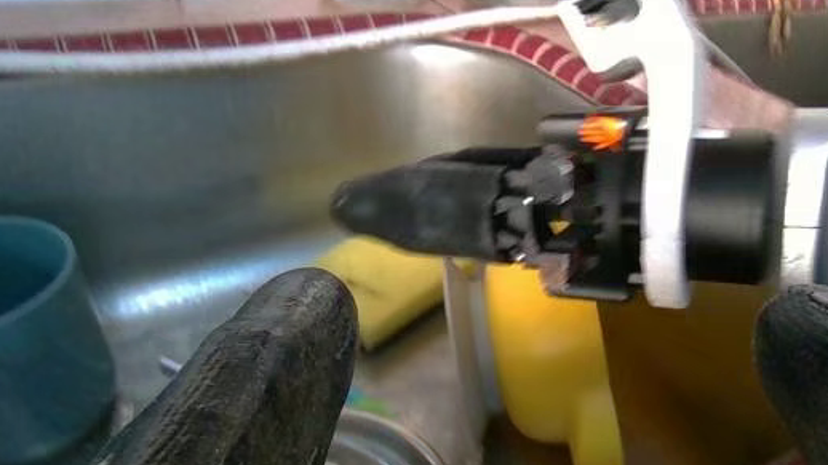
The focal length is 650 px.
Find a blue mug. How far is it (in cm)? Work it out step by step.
Pixel: (53, 360)
Endpoints: (55, 227), (55, 451)
Apparent size = 451 - 227 = 224 px
Actual size ~ 10.2 cm
Distance from the camera = focal length * actual size / apparent size = 650 * 10.2 / 224 = 29.6 cm
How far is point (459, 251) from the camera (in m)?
0.192
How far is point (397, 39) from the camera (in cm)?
36.9
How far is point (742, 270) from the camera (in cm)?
17.2
